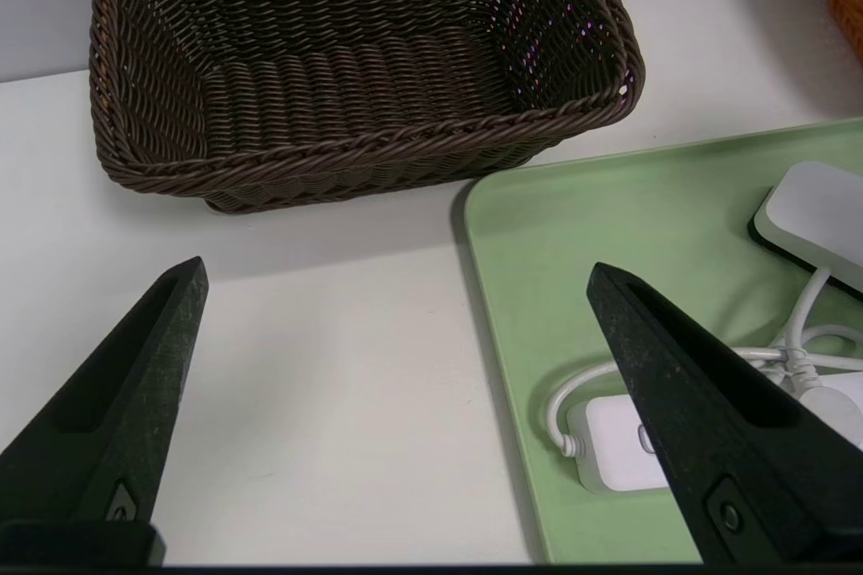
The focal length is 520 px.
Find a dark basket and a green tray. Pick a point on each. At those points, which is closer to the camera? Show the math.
Dark basket: pixel (277, 102), depth ≈ 39.0 cm
Green tray: pixel (646, 212), depth ≈ 34.8 cm
Compare the depths: 34.8 < 39.0
Closer: green tray
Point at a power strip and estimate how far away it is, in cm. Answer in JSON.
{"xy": [618, 464], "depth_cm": 26.2}
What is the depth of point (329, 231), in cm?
35.9
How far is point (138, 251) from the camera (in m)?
0.36
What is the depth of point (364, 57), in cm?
40.3
